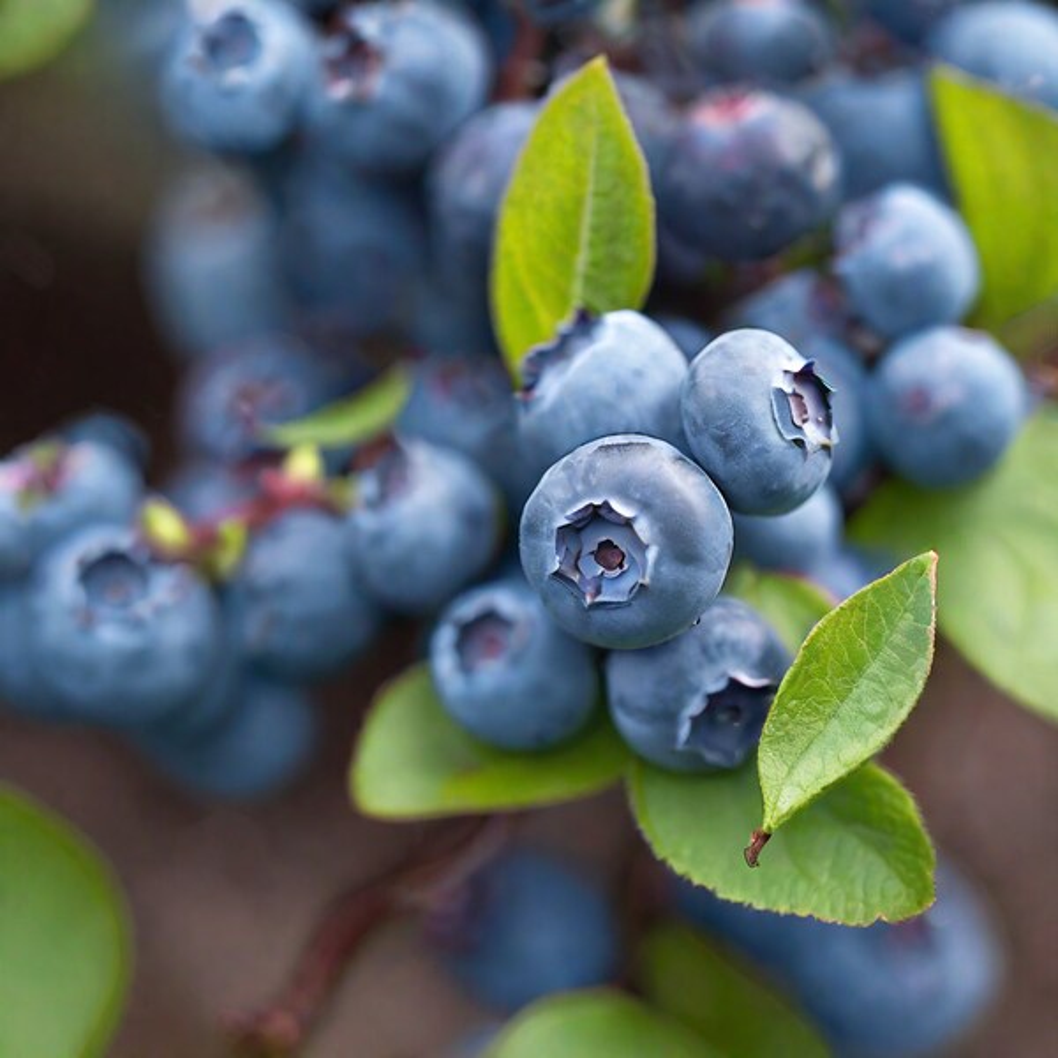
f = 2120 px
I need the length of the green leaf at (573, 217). 2.6 cm
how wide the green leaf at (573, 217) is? 1.2 cm
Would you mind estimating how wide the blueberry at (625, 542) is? 1.4 cm
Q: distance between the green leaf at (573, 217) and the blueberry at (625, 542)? 3.5 cm
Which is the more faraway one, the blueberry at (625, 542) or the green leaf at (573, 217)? the green leaf
